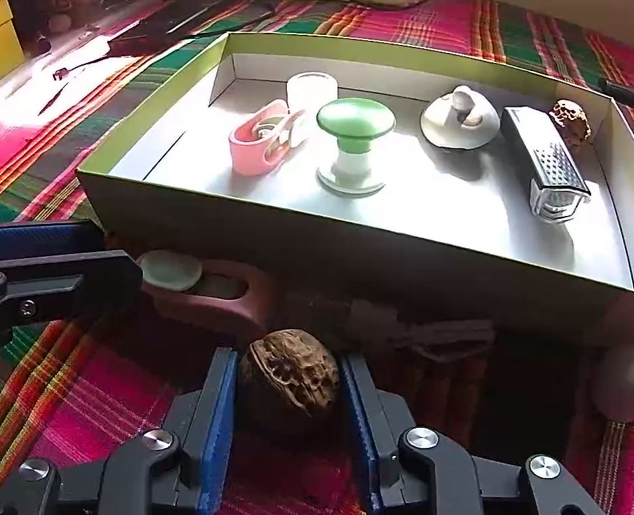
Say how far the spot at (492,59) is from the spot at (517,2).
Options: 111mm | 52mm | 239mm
239mm
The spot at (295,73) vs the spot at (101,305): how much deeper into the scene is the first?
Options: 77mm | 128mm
128mm
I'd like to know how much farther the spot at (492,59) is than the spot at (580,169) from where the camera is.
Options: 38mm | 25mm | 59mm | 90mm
90mm
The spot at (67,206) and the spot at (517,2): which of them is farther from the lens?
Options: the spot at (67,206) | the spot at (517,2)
the spot at (517,2)
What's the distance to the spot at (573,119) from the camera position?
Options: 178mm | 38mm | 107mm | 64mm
178mm
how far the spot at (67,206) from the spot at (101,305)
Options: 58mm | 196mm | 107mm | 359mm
107mm
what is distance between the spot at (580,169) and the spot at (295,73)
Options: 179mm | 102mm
179mm
